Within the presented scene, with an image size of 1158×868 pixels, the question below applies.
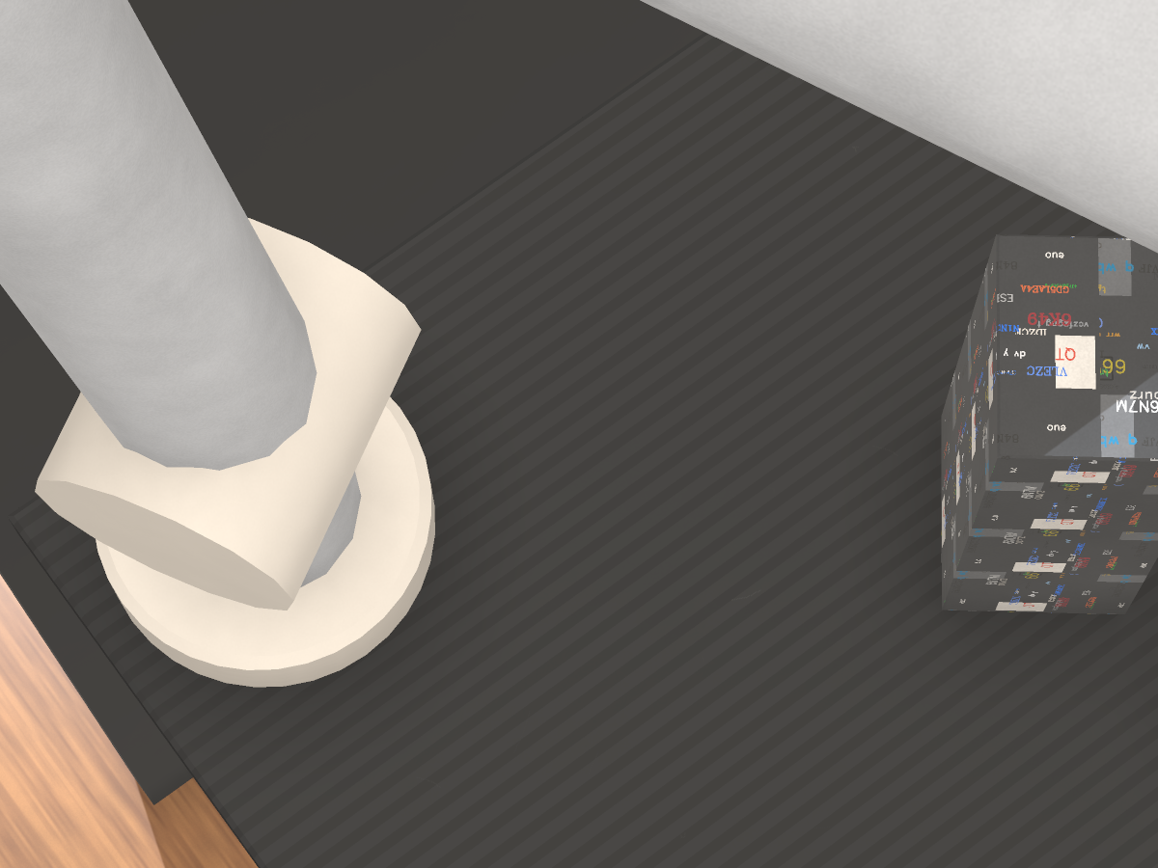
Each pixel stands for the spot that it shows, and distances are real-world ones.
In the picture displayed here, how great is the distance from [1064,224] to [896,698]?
190mm

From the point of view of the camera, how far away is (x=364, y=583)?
1248 mm

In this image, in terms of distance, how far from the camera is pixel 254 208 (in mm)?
1409

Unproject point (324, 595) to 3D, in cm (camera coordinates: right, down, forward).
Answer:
(-8.8, 5.6, 124.7)

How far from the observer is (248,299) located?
3.389 feet

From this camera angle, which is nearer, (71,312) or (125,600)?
(71,312)

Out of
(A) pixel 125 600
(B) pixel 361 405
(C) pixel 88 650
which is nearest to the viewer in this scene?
(B) pixel 361 405

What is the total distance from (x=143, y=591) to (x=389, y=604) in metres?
0.09

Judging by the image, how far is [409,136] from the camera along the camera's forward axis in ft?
4.77

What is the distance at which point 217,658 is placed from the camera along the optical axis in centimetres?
124.2

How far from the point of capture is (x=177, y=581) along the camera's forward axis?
4.096 ft

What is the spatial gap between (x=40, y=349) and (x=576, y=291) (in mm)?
221

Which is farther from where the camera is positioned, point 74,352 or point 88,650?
point 88,650

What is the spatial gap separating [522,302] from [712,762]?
0.603ft

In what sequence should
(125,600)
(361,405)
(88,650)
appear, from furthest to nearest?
(88,650)
(125,600)
(361,405)

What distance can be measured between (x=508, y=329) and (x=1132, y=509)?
0.27m

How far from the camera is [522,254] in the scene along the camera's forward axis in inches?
51.92

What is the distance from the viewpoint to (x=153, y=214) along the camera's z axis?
947mm

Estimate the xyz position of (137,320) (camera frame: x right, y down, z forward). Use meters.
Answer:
(-0.121, -0.031, 0.989)

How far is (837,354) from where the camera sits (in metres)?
1.31

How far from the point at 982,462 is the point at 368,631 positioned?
9.29 inches

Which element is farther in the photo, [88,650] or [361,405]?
[88,650]

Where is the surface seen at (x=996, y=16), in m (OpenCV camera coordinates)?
(0.066, -0.066, 0.569)
